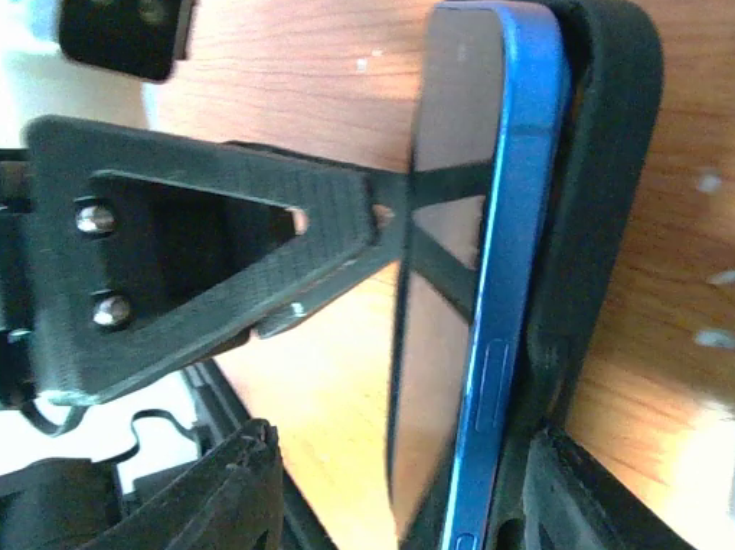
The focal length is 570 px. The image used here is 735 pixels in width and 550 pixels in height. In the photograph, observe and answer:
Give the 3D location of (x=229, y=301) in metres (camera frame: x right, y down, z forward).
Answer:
(-0.029, 0.006, 0.123)

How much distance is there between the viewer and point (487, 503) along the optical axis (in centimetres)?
9.4

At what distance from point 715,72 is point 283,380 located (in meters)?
0.254

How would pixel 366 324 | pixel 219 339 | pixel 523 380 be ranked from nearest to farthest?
pixel 523 380, pixel 219 339, pixel 366 324

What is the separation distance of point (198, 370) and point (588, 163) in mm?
426

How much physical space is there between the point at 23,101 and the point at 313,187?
93 millimetres

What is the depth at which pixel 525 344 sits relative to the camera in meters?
0.087

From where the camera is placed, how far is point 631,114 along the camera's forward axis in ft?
0.252

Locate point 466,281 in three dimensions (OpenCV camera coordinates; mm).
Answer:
(16, 1, 90)

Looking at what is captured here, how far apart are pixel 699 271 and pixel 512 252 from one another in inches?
1.53

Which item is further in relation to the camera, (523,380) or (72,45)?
(72,45)

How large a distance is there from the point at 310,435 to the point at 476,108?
0.723 feet

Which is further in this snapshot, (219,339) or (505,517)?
(219,339)

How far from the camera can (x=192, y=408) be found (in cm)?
46.3

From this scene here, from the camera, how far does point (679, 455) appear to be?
0.341ft

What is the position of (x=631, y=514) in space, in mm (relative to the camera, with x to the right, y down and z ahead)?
(30, 27, 63)

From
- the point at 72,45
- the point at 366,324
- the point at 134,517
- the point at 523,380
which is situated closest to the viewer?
the point at 134,517

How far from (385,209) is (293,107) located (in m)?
0.102

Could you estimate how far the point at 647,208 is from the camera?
101 mm

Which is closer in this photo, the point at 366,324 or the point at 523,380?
the point at 523,380

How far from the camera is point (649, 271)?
103 millimetres

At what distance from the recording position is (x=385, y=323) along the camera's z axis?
0.195 metres

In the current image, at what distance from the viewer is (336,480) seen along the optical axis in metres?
0.258
